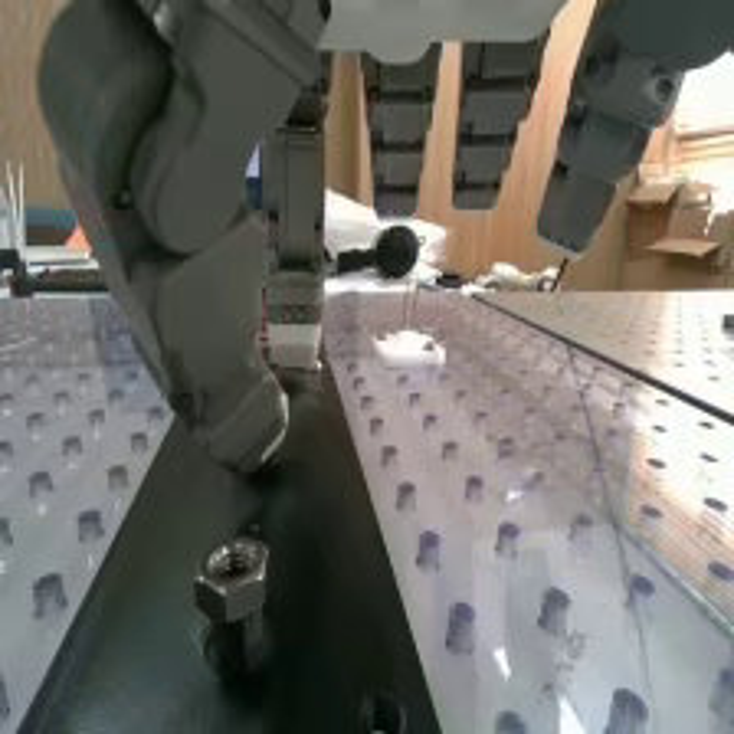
The image puts the metal nut at <231, 578> at a depth of 0.08 m.
